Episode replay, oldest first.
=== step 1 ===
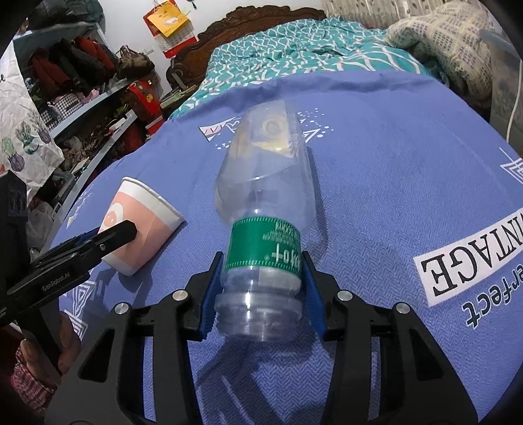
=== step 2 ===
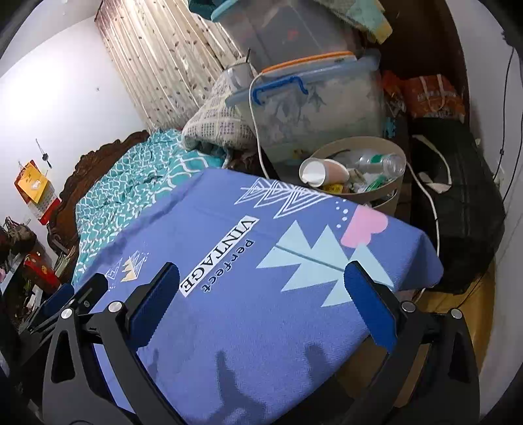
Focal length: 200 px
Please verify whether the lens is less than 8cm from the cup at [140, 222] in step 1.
No.

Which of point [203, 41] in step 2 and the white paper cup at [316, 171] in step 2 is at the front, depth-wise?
The white paper cup at [316, 171] in step 2.

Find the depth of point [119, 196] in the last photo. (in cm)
118.2cm.

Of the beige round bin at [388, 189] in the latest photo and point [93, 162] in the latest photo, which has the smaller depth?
The beige round bin at [388, 189] in the latest photo.

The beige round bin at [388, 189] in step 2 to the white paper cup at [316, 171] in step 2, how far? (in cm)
13.1cm.

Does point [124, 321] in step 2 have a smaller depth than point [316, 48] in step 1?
Yes.

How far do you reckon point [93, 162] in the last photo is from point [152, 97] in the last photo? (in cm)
95.7cm.

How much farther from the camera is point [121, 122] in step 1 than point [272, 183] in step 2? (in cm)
90.6cm.

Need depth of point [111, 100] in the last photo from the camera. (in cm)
162.5cm.

